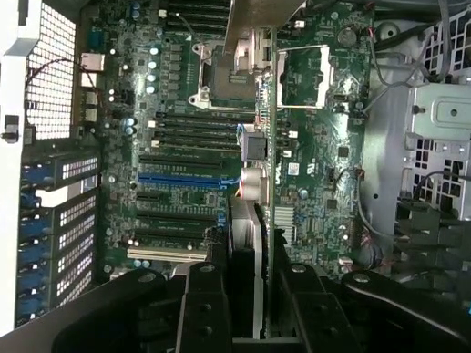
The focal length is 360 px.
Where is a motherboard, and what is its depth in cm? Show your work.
Pixel: (174, 101)
Opposite edges: (93, 130), (363, 136)
Span in the image = sqrt((363 - 93)**2 + (136 - 130)**2) = 270 px
Real span ~ 29.5 cm
Distance = focal length * real span / span in the image = 360 * 29.5 / 270 = 39.3 cm
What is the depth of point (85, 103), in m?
0.377
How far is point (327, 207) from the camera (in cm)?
39.4
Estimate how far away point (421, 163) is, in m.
0.389
